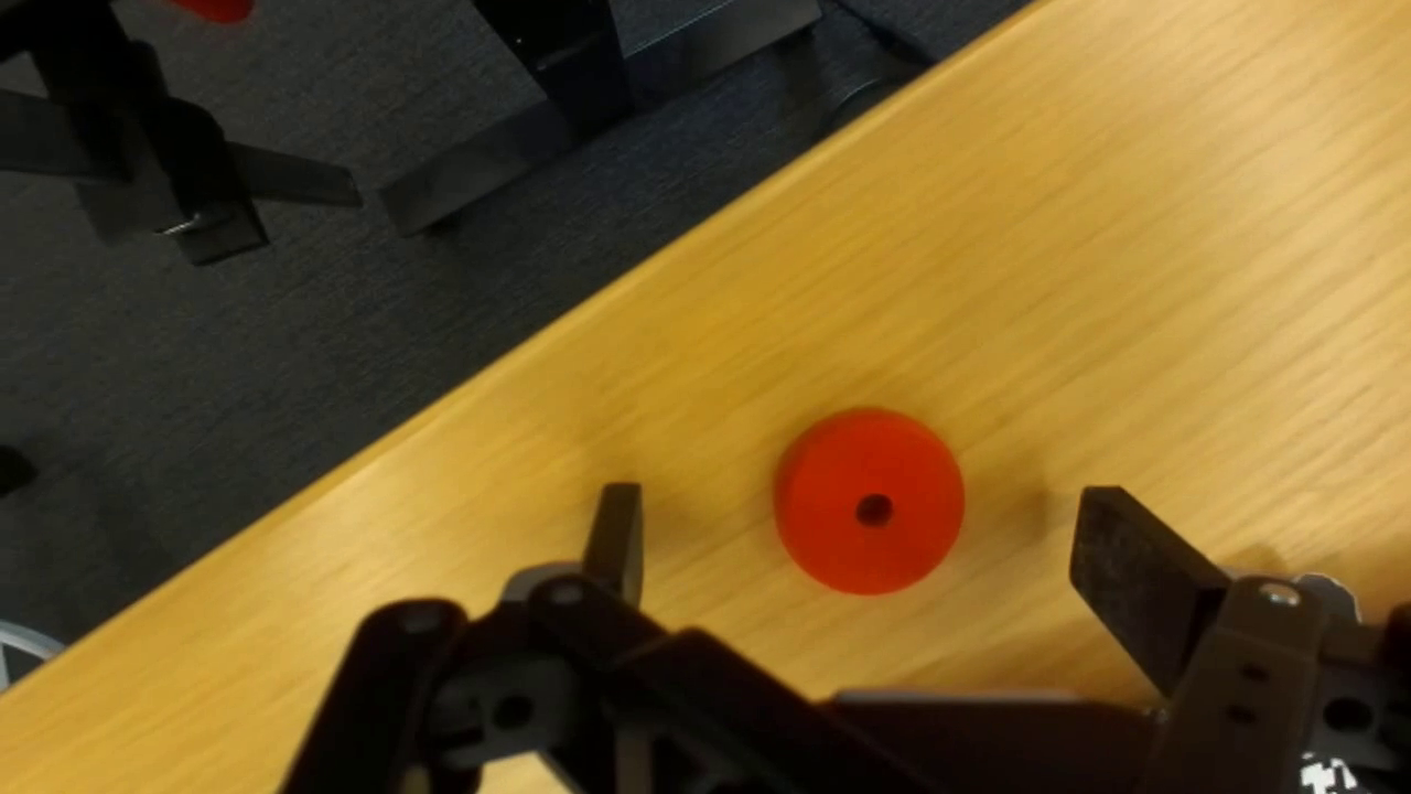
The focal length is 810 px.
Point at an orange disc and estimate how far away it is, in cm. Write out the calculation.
Location: (869, 489)
Edge pixels: (775, 501), (963, 501)
Size in the image = 963 - 775 = 188 px
True size ≈ 3.6 cm
Depth = focal length * true size / size in the image = 810 * 3.6 / 188 = 15.5 cm
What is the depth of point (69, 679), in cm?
16.5
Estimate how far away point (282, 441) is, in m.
1.026
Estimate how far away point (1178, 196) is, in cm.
15.7
